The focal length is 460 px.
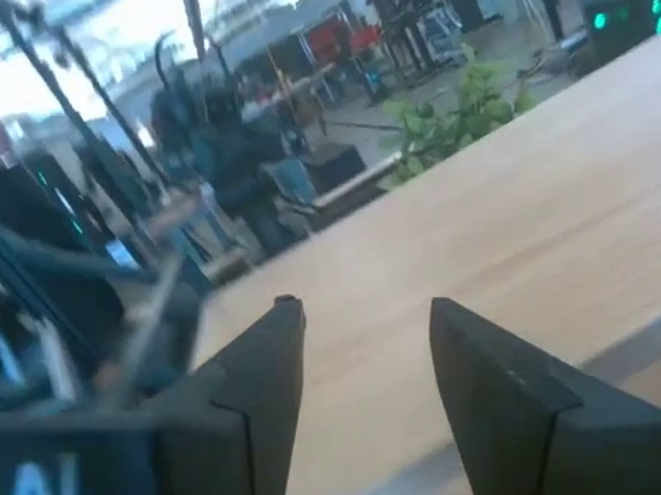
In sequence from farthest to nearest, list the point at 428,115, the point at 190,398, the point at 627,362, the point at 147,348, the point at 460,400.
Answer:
the point at 147,348 → the point at 428,115 → the point at 627,362 → the point at 460,400 → the point at 190,398

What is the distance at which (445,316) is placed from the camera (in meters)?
0.095

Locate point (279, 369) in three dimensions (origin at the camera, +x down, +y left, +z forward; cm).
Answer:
(1.9, 0.8, 7.2)

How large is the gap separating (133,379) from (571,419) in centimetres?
54.8

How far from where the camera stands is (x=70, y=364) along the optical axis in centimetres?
71.5

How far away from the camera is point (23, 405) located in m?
0.762

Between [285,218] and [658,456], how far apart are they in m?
0.742

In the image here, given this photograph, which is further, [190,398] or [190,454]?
[190,398]

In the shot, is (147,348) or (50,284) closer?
(147,348)

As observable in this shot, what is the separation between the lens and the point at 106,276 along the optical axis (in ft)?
2.413

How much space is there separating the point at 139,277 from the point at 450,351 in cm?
73.8

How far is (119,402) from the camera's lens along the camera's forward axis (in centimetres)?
52.5

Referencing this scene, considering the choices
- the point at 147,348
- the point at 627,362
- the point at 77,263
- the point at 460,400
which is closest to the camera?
the point at 460,400

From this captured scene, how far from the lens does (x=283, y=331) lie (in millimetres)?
83

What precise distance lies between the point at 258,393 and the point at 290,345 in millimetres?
18

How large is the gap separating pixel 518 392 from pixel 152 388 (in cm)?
53.1

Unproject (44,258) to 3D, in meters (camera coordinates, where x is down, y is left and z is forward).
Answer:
(0.017, 0.447, 0.712)

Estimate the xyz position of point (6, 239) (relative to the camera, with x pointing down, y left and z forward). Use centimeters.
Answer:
(-1.2, 49.4, 69.4)

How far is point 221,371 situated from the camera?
68 mm

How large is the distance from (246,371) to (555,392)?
4.4 cm

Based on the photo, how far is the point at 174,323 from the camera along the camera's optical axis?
611 mm

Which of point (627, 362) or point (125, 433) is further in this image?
point (627, 362)

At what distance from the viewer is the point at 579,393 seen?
62mm
